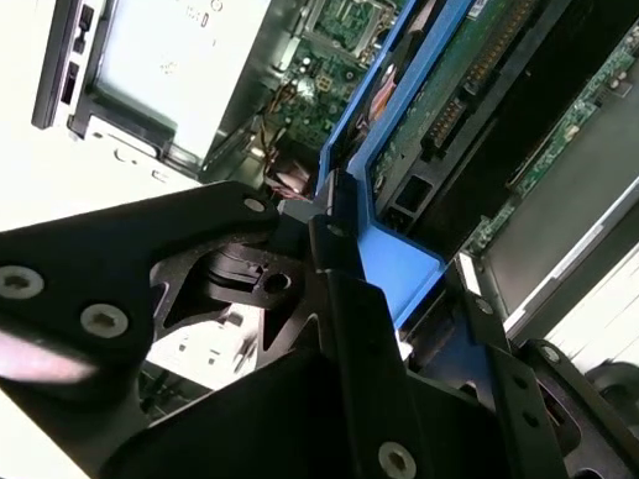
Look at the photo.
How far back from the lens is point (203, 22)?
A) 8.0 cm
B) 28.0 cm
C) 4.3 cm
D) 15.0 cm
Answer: B
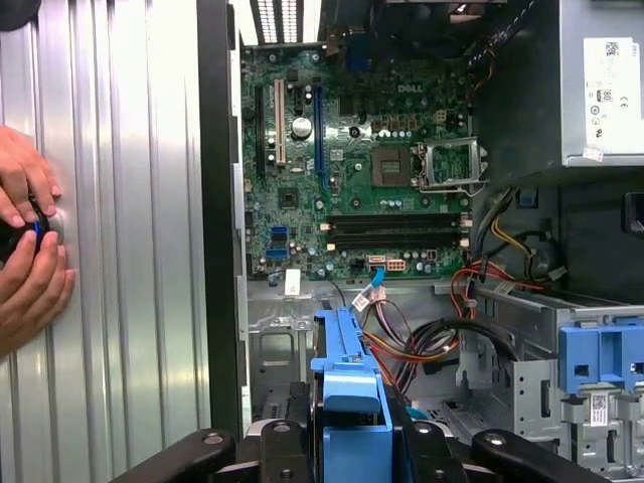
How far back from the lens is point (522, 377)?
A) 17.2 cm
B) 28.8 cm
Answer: B
